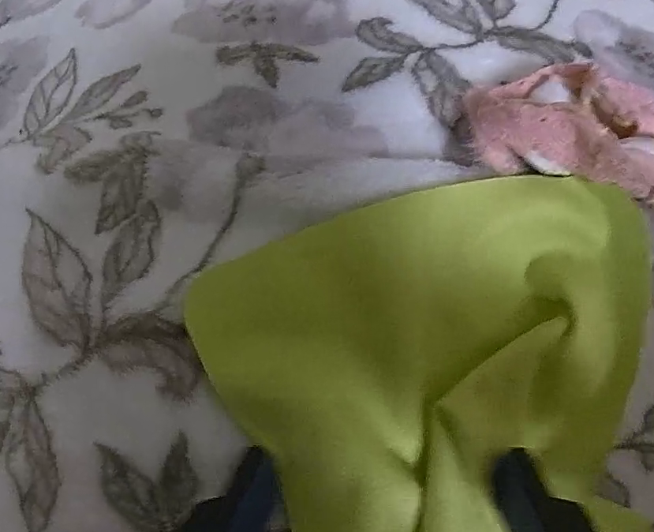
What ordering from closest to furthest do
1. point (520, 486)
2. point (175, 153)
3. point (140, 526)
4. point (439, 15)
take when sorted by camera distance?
point (520, 486), point (140, 526), point (175, 153), point (439, 15)

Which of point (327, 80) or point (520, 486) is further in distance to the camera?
point (327, 80)

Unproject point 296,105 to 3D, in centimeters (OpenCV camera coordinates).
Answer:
(-1.1, -5.6, 16.2)

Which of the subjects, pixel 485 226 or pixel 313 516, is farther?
pixel 485 226

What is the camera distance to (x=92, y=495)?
11.6 centimetres

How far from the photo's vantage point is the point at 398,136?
0.510ft

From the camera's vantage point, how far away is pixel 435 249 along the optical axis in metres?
0.131

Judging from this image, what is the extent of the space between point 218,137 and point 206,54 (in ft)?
0.153

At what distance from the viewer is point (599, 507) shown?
10.6 cm

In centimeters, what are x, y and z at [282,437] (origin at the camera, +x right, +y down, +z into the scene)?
(-1.2, 4.3, 11.7)

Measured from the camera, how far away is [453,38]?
178 millimetres

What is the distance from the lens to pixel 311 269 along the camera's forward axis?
13.1 centimetres

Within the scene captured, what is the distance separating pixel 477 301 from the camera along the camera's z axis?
5.06 inches

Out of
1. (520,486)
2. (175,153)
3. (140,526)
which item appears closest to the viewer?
(520,486)

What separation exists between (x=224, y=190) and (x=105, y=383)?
0.067 meters

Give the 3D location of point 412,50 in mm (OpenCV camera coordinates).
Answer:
(31, -85, 174)

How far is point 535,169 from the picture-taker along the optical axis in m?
0.132

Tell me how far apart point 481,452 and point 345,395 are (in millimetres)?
37

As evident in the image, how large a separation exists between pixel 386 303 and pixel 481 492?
5.5 centimetres

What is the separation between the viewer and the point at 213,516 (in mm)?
82

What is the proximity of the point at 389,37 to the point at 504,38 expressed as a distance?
4.9 cm

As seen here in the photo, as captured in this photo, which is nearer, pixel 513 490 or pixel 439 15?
pixel 513 490
